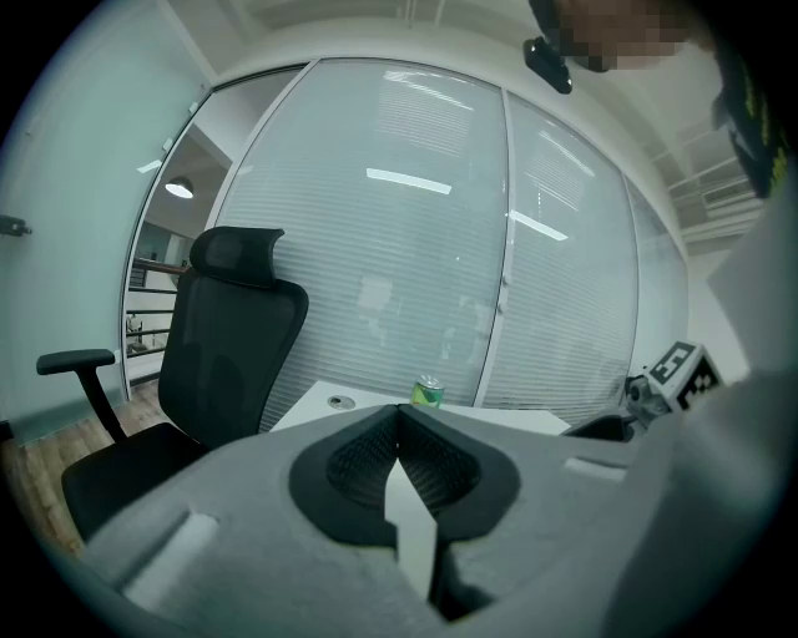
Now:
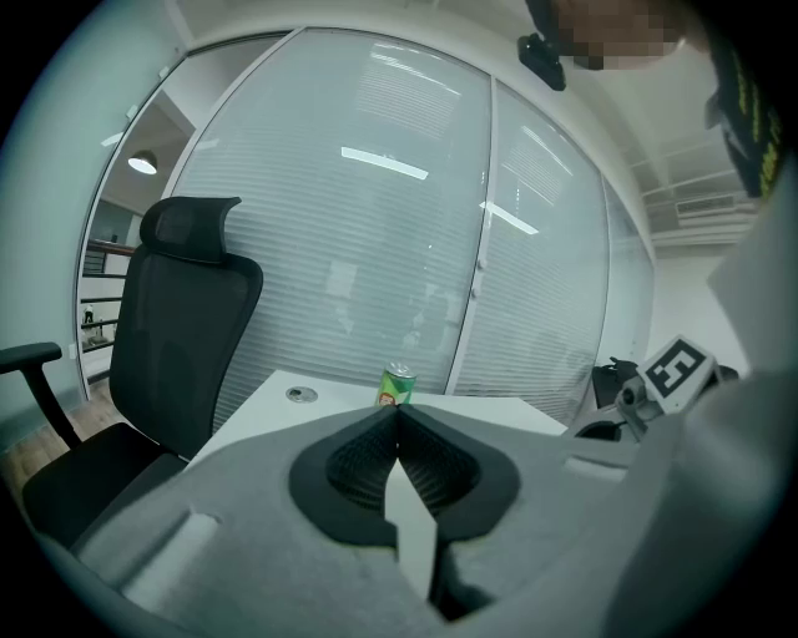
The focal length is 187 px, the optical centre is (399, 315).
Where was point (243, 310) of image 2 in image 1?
[289, 327]
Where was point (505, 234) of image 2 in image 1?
[530, 243]
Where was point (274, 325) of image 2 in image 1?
[316, 341]
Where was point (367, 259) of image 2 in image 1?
[398, 276]
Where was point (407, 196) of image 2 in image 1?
[432, 213]
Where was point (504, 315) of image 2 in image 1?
[533, 324]
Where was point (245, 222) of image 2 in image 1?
[284, 246]
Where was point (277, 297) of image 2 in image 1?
[318, 315]
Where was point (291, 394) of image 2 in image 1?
[332, 402]
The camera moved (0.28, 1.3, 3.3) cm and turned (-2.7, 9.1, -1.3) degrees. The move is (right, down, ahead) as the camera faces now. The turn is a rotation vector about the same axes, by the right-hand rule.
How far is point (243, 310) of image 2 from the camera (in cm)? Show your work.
Same point in image 1: (289, 327)
Lens distortion: too large to triangulate
Depth ≈ 32.1 cm
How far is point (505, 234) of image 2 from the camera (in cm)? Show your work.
Same point in image 1: (530, 243)
Lens distortion: too large to triangulate
Depth ≈ 60.1 cm
